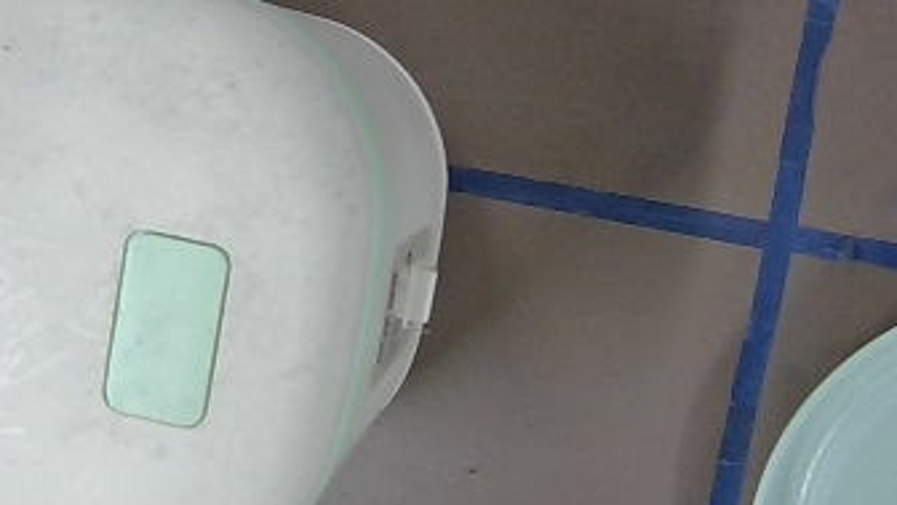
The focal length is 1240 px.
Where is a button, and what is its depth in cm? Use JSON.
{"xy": [166, 329], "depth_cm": 29.7}
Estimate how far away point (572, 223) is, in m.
0.46
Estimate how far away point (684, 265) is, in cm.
45.5
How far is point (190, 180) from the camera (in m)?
0.29
